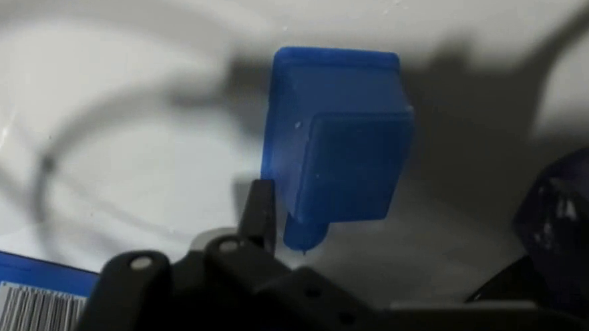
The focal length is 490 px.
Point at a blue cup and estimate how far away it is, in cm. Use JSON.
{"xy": [345, 149], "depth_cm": 19.0}
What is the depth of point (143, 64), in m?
0.206
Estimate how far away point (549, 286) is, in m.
0.354
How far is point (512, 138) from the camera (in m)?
0.290
